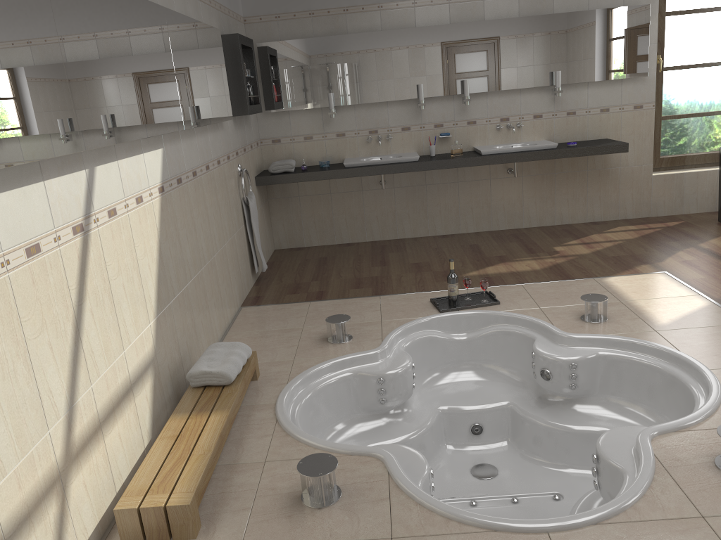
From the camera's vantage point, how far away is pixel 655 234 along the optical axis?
5.35 m

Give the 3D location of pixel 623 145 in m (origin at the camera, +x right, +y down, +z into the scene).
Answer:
(2.23, -1.06, 5.30)

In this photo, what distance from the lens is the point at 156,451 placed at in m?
2.43

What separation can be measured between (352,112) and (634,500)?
4391 mm

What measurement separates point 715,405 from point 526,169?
359cm

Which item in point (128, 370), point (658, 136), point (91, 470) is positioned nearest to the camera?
point (91, 470)

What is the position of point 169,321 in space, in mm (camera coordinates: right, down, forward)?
(-925, 250, 3020)

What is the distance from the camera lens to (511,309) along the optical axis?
13.0 ft

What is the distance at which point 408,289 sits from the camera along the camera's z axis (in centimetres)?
453

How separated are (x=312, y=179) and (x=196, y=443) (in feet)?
10.8

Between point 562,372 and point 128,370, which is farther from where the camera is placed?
point 562,372

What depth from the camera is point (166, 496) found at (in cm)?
214

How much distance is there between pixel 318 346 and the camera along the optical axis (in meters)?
3.65

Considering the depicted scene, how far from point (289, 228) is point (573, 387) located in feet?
11.2

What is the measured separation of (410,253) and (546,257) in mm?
1159

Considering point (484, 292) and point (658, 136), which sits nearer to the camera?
point (484, 292)

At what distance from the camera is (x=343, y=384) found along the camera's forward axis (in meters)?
3.38

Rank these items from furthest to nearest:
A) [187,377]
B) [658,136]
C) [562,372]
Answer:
[658,136] → [562,372] → [187,377]

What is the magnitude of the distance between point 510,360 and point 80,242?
8.49 feet

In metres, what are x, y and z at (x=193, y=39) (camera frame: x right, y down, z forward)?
(-0.95, -1.32, 3.57)

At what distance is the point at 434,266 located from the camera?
5.04 meters

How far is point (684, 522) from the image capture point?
1.98 meters

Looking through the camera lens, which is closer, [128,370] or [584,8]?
[128,370]
